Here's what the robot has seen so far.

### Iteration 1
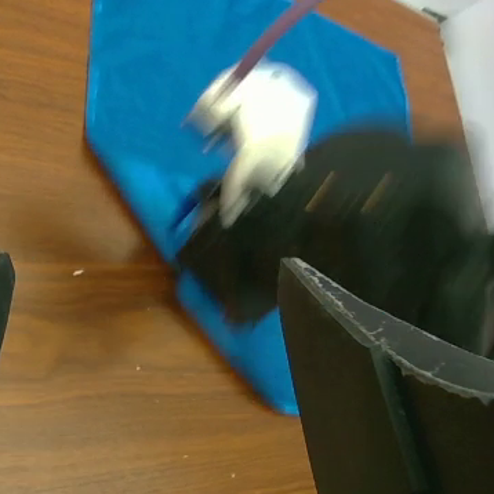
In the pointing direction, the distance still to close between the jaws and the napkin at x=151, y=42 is 38.2 centimetres.

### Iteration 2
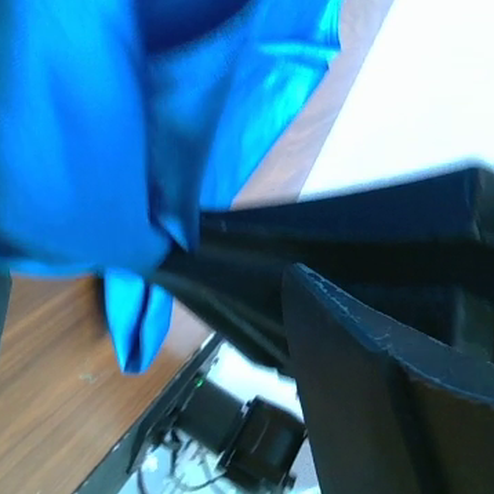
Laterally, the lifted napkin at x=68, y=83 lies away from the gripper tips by 1.3 centimetres to the left.

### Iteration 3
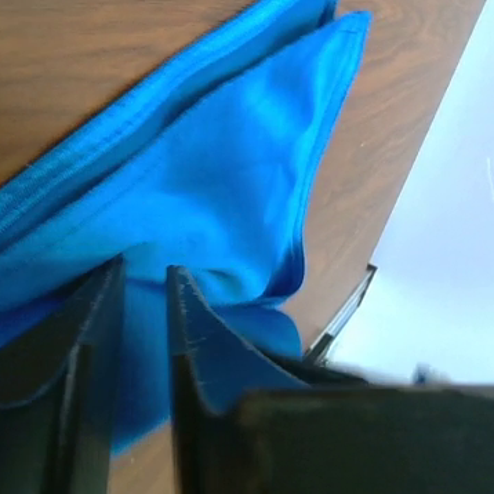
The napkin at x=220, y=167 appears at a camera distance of 17.2 centimetres.
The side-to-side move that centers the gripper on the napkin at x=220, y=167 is 2.3 centimetres to the right.
